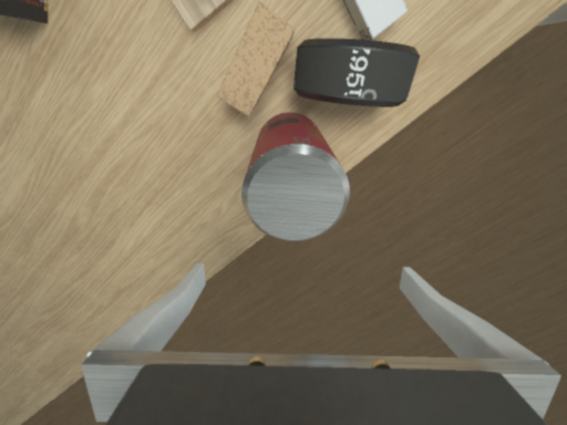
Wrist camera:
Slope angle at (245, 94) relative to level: 0 degrees
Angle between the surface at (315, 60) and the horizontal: 50 degrees
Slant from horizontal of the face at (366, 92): 1 degree
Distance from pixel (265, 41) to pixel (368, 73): 7.3 centimeters
